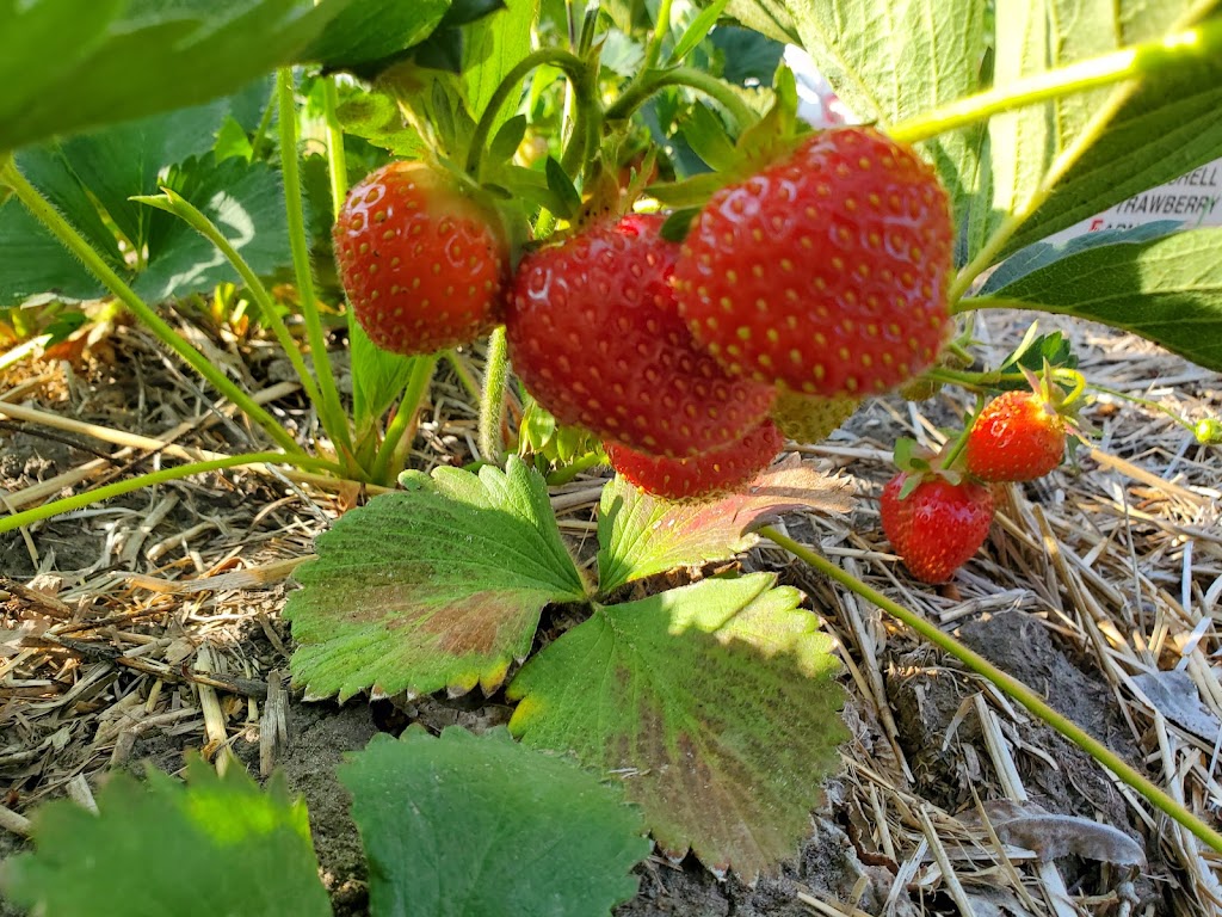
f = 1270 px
What's the distance between the green strawberry leaf at (699,715) and the strawberry calyx at (927,463)?
=> 4.5 inches.
By how much does the camera's distance to the strawberry calyx at (927,463) exceed its distance to the green strawberry leaf at (699,715)?
=> 3.4 inches.
Which of the two, the ripe red strawberry at (824,266) or point (968,712), is further from the camera?
=> Point (968,712).
Depth reading at the strawberry stem at (306,269)?
=> 10.7 inches.
Estimate the true distance between the strawberry stem at (306,269) and the ripe red strawberry at (824,266).
=> 6.0 inches.
Less than 6 inches from the camera: is that where point (1068,635) is?
=> Nope.
Tell me if point (1167,7) is nearer to the camera than 3 inches.
=> Nope.
Estimate the distance between the camera and point (951,613).
=> 11.7 inches.
